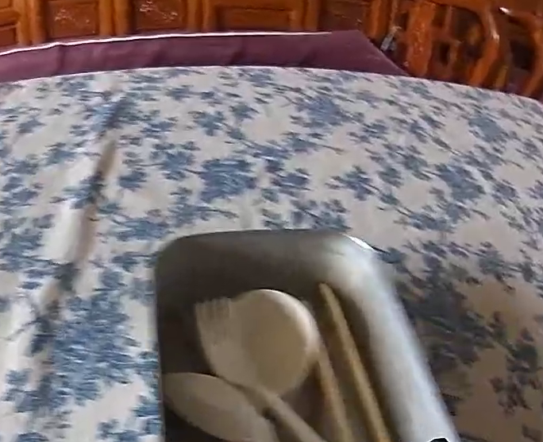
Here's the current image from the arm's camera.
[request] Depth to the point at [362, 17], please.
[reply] ~125.4cm.
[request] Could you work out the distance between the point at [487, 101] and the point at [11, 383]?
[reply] ~71.5cm.
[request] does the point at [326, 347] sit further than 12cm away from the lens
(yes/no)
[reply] Yes.
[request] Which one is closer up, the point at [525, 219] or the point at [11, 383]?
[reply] The point at [11, 383].
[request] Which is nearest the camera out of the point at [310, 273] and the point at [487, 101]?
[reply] The point at [310, 273].
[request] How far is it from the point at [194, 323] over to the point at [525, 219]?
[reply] ~33.5cm.
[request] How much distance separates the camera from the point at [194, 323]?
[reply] ~27.4cm.
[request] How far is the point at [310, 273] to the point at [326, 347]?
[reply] ~4.5cm.
